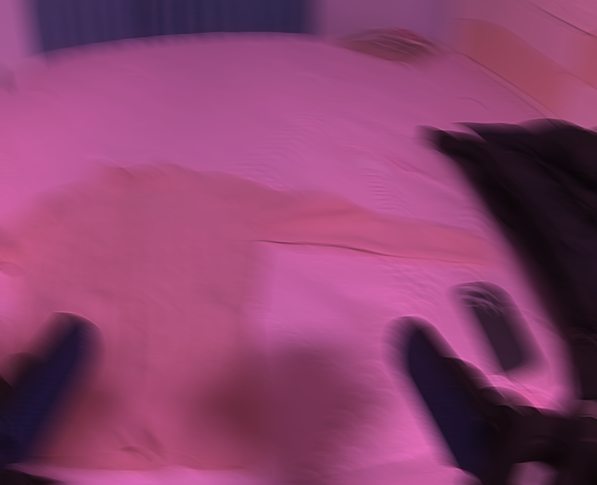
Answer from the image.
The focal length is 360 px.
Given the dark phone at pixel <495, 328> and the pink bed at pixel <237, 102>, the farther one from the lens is the pink bed.
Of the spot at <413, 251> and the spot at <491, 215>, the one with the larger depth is the spot at <491, 215>.
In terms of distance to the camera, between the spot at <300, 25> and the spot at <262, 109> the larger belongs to the spot at <300, 25>.
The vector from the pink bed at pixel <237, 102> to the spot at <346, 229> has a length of 52.0 cm.
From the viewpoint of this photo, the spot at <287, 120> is 80.7 cm away.
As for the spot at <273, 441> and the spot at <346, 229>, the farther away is the spot at <346, 229>.
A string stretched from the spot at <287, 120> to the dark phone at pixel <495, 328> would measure 62.9 cm.
